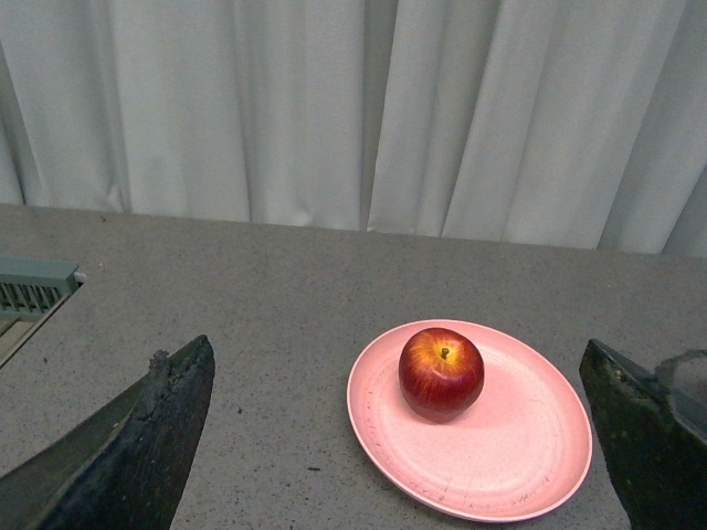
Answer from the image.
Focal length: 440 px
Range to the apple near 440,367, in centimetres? 39.0
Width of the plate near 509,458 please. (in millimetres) 222
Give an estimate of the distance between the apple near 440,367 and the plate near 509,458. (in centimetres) 10.5
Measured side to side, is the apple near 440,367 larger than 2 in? Yes
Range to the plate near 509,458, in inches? 15.5
